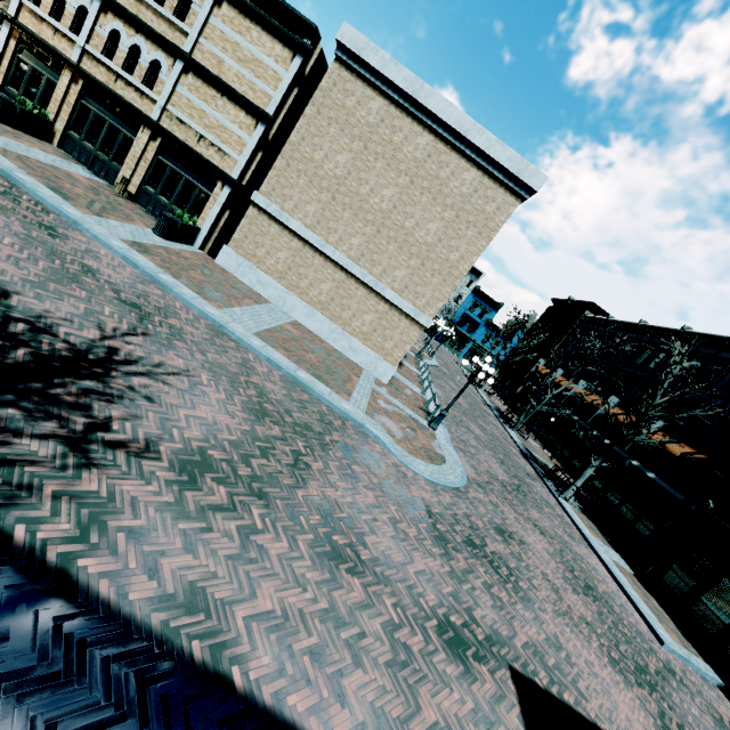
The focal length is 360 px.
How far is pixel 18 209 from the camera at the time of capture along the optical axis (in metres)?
9.15

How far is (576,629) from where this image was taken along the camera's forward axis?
870 cm

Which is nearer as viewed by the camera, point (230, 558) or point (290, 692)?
point (290, 692)

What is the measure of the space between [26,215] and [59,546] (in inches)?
376

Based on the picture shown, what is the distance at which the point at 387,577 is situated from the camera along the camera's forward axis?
20.2ft

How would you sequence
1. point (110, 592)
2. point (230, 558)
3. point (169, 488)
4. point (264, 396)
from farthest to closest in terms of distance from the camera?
point (264, 396) → point (169, 488) → point (230, 558) → point (110, 592)

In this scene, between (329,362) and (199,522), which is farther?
(329,362)

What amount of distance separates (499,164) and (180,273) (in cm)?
1252

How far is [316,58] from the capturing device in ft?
47.6

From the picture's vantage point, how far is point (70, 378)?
5.56 meters

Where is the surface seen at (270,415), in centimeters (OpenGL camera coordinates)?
(-213, -115, -827)

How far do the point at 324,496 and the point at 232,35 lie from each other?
17.6 meters

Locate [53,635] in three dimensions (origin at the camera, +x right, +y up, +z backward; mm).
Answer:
(-2624, -2279, -3070)

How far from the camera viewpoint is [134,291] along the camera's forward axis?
9.26 m

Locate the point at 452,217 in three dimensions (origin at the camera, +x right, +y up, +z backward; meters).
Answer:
(3.57, 6.04, -14.93)

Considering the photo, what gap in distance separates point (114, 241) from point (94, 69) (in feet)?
33.4

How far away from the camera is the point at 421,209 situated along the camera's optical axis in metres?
15.0

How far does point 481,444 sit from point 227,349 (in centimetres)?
1408

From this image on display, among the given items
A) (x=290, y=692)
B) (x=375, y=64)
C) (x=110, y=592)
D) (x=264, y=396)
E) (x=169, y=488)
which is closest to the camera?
(x=110, y=592)

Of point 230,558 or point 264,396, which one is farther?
point 264,396

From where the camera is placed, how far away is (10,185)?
10.0 meters

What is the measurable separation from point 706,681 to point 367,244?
18270 mm

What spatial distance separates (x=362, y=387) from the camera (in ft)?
45.5
